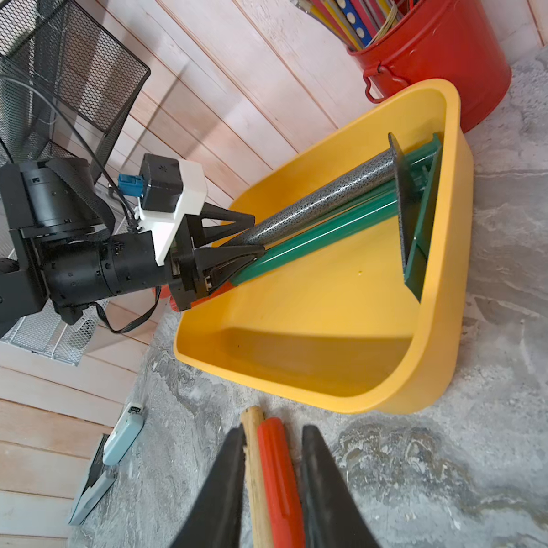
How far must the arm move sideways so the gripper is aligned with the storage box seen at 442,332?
Right: 0.091m
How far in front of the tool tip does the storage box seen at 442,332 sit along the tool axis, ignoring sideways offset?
0.075m
